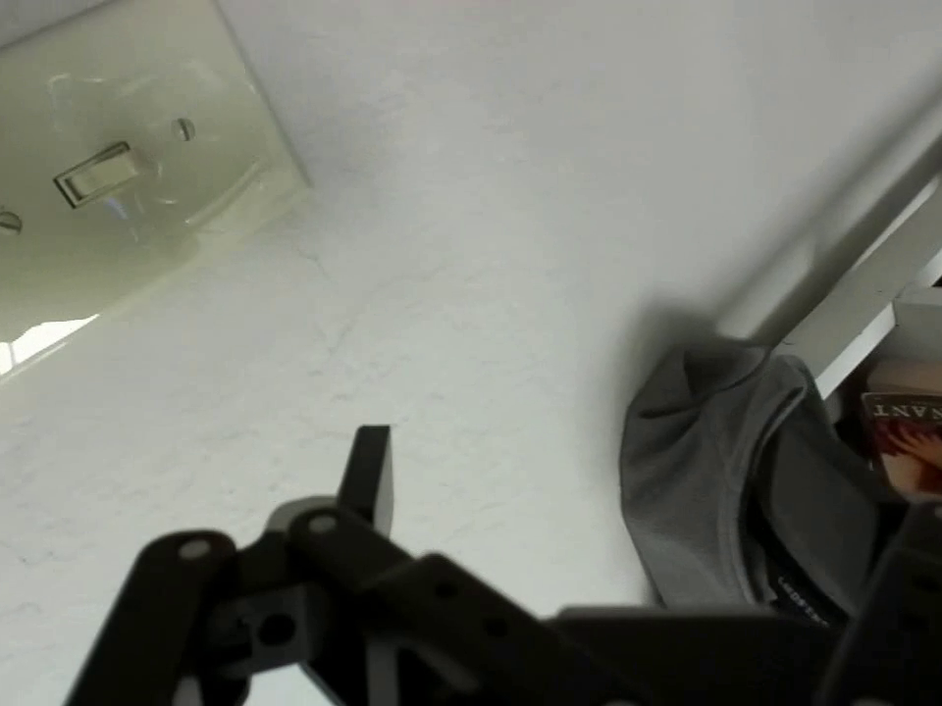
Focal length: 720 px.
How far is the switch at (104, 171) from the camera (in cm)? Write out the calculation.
Real size ≈ 2.5 cm
Edges: (64, 195), (136, 154)
Apparent size = √((136 - 64)² + (195 - 154)²) = 83 px
Distance from the camera = focal length · real size / apparent size = 720 · 2.5 / 83 = 21.7 cm
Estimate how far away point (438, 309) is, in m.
0.321
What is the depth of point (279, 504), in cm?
29.4
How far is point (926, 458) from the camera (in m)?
0.469
